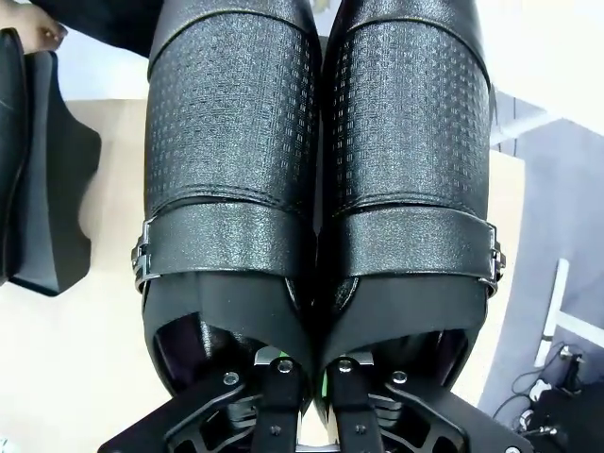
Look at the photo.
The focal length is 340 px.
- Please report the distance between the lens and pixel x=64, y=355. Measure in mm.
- Approximately 361 millimetres.
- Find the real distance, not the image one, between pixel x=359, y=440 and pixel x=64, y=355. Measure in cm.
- Approximately 45.4 centimetres.
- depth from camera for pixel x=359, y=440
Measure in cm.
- Approximately 7.7 centimetres.
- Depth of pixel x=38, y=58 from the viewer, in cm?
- Approximately 22.4 centimetres.
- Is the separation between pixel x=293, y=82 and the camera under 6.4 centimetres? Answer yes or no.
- No.
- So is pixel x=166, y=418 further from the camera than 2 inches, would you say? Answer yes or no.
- Yes.
